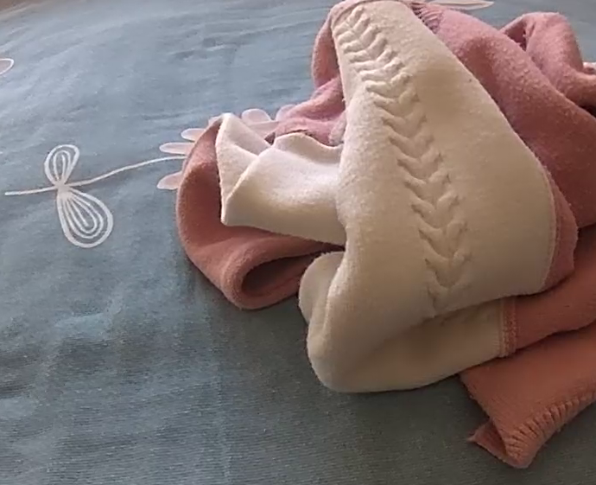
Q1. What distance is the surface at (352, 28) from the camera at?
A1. 31.4 centimeters

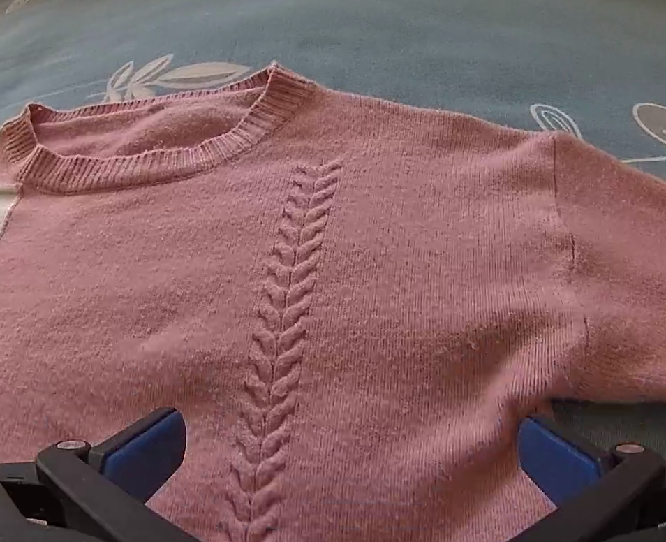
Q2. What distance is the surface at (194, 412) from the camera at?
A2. 18.2 centimeters

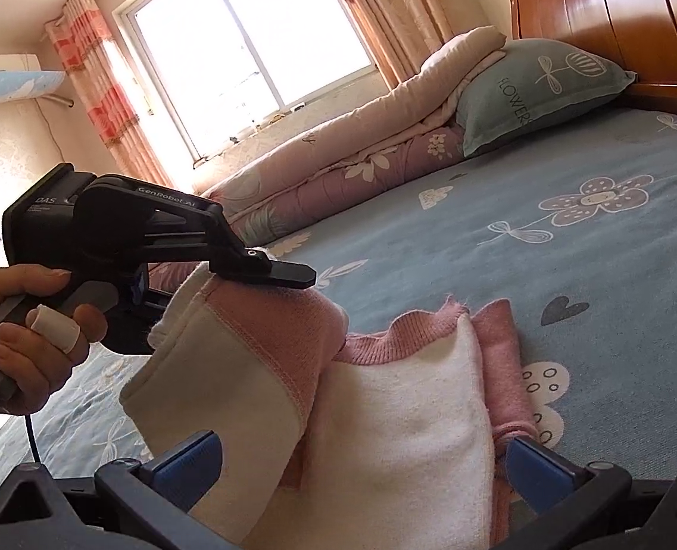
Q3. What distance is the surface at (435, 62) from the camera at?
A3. 100.0 centimeters

